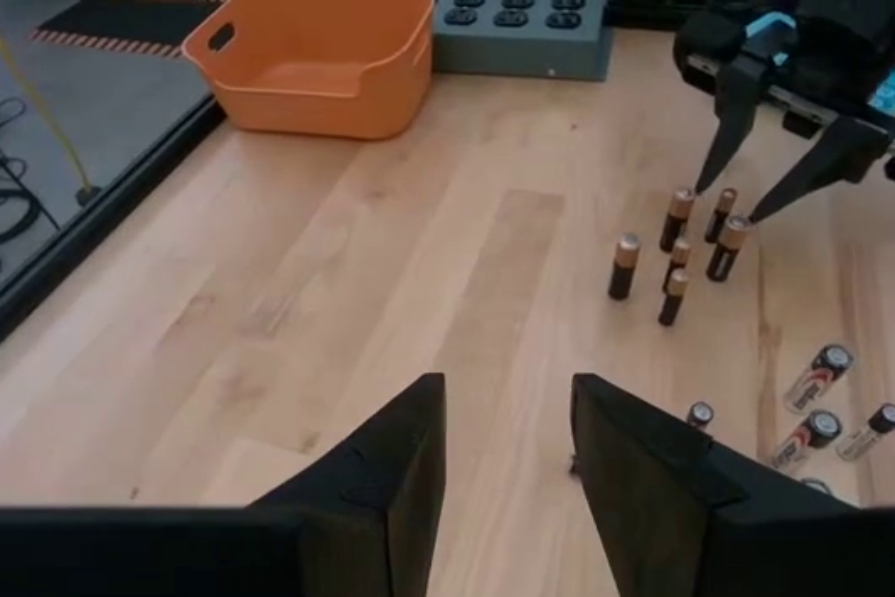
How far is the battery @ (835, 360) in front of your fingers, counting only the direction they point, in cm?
14.3

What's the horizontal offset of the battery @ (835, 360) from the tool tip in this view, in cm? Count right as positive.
17.0

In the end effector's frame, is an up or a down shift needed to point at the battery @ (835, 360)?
down

